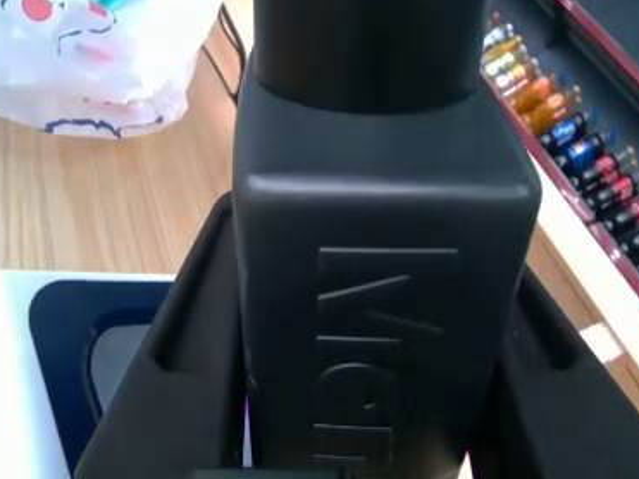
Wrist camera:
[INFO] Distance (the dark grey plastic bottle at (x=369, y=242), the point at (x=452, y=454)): 1.7 inches.
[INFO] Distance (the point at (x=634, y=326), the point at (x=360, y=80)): 10.7 inches.
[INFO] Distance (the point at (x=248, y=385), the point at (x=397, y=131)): 1.6 inches.
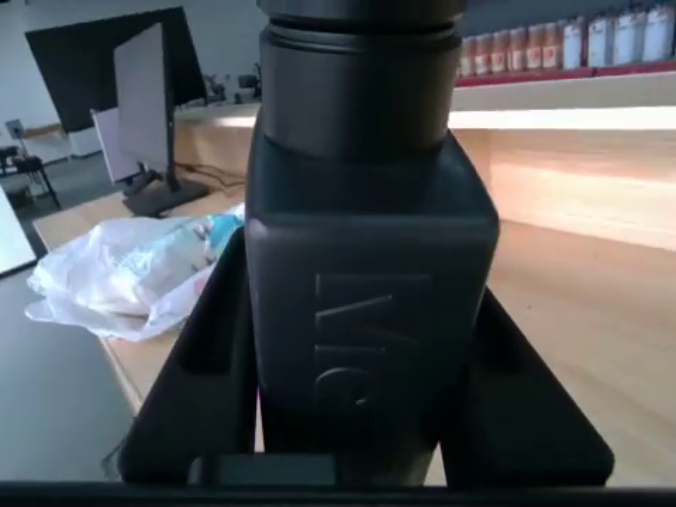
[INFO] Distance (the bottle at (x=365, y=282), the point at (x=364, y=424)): 1.3 inches.
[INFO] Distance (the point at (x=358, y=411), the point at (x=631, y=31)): 77.2 inches.
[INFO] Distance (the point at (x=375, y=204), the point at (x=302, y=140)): 0.6 inches.
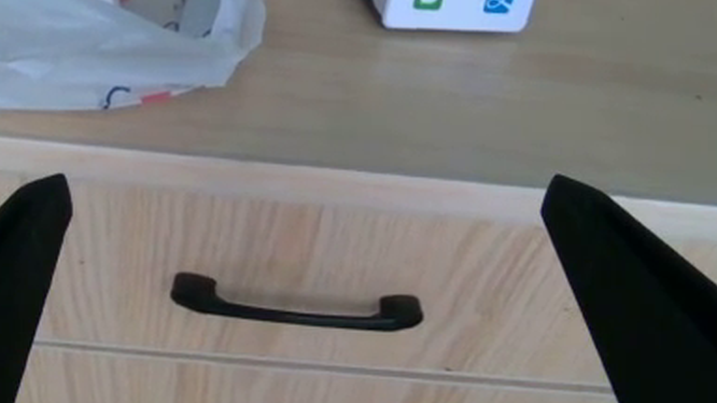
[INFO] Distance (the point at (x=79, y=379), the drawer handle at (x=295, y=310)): 5.2 inches.
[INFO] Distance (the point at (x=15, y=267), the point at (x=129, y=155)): 5.5 inches.
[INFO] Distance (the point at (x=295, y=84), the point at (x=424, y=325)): 5.2 inches.
